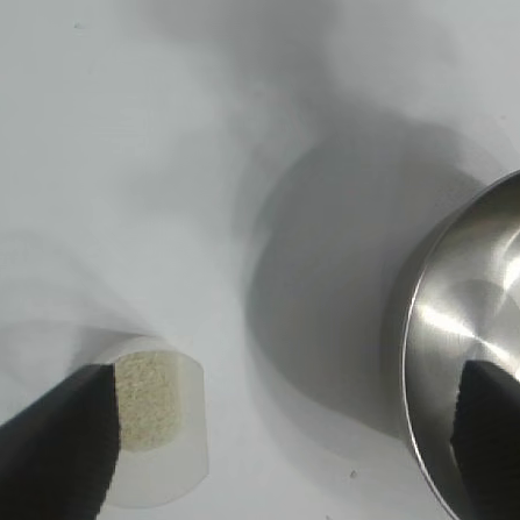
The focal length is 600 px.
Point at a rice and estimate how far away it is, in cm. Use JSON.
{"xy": [148, 386], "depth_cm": 33.4}
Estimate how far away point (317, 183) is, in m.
0.37
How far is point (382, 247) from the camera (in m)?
0.38
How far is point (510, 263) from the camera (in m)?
0.38
